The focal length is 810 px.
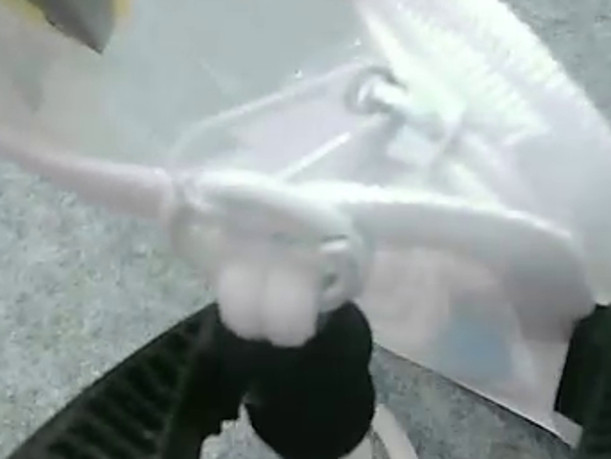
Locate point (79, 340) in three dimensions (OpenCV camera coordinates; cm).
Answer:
(-7.9, 3.9, 28.3)

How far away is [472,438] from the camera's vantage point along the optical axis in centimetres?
24.6

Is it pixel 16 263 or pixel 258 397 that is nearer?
pixel 258 397

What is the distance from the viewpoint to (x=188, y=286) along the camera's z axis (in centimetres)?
29.1

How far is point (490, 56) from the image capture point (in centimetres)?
11.8

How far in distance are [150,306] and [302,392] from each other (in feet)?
0.572

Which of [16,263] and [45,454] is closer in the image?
[45,454]

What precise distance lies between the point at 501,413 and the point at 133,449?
0.172 meters

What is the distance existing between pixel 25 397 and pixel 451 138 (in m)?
0.205

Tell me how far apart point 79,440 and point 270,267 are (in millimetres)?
34

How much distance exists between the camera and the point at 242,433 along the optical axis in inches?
10.09

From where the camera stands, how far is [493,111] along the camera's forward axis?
0.118 meters

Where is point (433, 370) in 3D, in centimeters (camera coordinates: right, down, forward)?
(4.0, 4.4, 25.4)

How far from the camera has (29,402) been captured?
27.1cm

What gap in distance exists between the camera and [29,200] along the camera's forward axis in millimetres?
325

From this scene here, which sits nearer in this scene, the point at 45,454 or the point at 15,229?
the point at 45,454

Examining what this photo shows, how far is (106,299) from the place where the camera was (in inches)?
11.51

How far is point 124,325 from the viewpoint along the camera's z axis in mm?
285

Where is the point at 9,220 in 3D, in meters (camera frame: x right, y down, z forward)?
(-0.117, -0.004, 0.320)

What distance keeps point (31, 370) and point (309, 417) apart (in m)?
0.182
